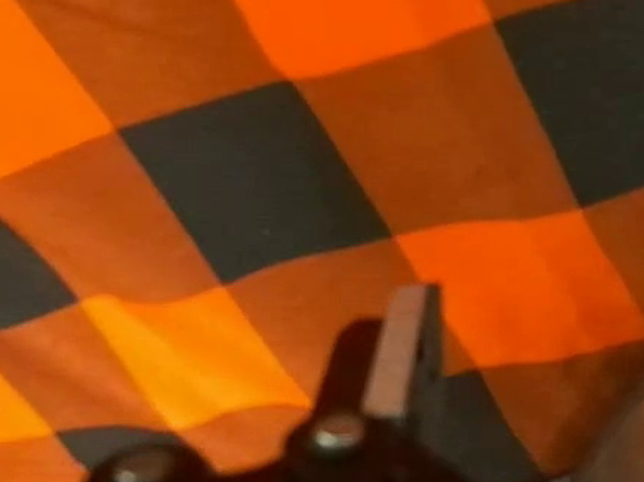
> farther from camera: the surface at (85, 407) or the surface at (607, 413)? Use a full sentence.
Given the surface at (85, 407) and the surface at (607, 413), the farther one from the lens is the surface at (85, 407).
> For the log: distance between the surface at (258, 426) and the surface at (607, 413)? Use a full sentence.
Between the surface at (258, 426) and the surface at (607, 413), the distance is 8.5 cm.
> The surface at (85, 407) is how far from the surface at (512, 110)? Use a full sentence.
The vector from the surface at (512, 110) to the surface at (85, 407) has a length of 14.9 cm.
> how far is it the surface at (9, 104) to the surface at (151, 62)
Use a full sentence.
The 3D distance between the surface at (9, 104) and the surface at (151, 62) comes to 3.4 cm.
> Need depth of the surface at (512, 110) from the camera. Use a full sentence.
The z-distance from the camera to the surface at (512, 110) is 19.1 cm.
